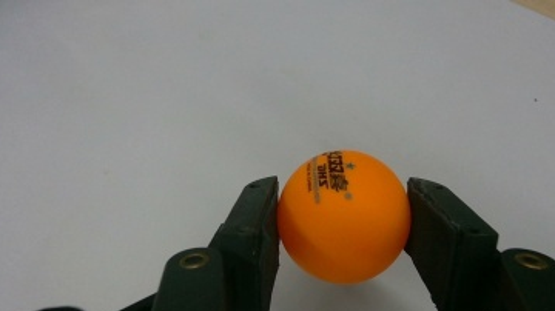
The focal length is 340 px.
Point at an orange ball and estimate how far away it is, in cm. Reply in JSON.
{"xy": [344, 214], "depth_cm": 7.4}
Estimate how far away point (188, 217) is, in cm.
15.4
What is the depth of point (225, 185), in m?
0.161
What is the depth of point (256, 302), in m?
0.071
